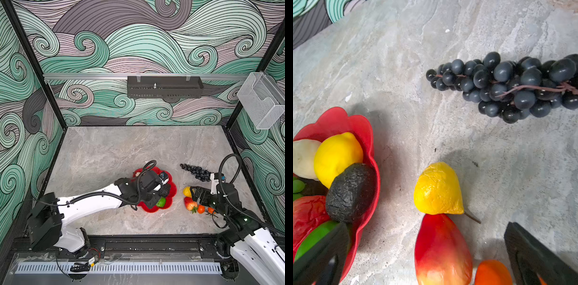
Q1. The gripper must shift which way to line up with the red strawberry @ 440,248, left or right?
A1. Right.

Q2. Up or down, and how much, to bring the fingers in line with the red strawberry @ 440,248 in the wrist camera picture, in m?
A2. 0.065 m down.

